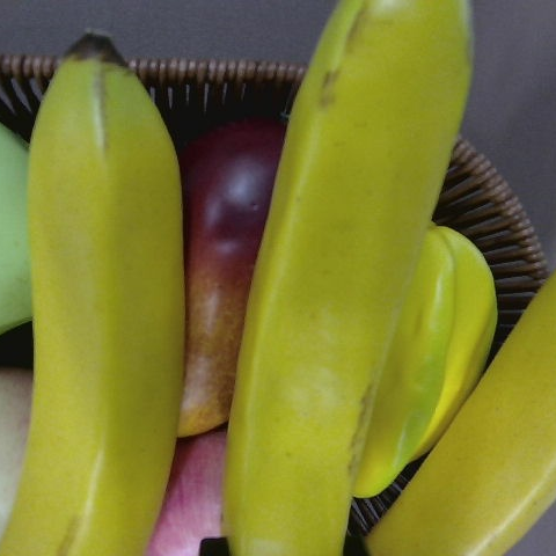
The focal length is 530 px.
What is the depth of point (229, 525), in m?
0.13
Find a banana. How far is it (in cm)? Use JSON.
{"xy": [104, 184], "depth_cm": 12.5}
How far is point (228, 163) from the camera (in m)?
0.16
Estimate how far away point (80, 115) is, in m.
0.12
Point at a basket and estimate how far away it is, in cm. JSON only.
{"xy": [200, 95], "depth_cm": 17.3}
